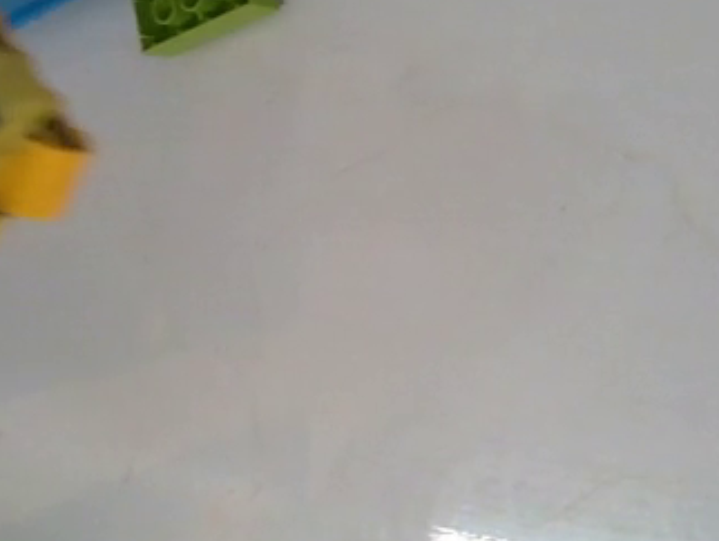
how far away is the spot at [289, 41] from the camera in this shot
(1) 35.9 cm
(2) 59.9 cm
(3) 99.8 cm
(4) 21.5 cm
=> (1) 35.9 cm
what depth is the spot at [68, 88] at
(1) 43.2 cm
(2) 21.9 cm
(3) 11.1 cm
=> (1) 43.2 cm
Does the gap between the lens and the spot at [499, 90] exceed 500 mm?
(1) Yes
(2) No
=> (2) No
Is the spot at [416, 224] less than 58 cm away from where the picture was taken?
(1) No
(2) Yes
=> (2) Yes
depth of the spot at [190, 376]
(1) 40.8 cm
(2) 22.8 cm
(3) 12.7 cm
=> (1) 40.8 cm
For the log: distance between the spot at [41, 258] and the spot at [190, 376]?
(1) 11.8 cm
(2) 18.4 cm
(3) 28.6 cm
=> (1) 11.8 cm
